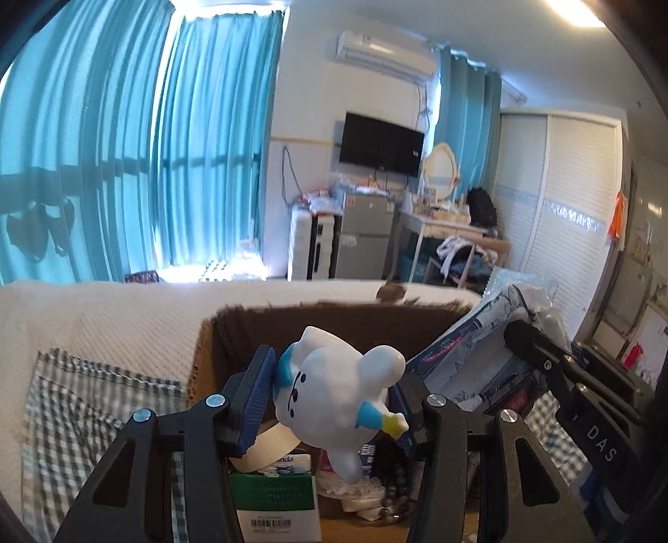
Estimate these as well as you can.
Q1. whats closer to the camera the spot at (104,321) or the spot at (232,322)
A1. spot at (232,322)

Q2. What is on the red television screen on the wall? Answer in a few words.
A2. The television is black and looks off.

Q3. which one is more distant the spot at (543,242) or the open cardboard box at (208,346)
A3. spot at (543,242)

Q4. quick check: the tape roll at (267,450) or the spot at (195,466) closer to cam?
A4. spot at (195,466)

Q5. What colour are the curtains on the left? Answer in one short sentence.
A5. The curtains are turquoise blue.

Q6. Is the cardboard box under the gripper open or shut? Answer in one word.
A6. Open

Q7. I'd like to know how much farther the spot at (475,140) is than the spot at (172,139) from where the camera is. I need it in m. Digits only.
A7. 0.381

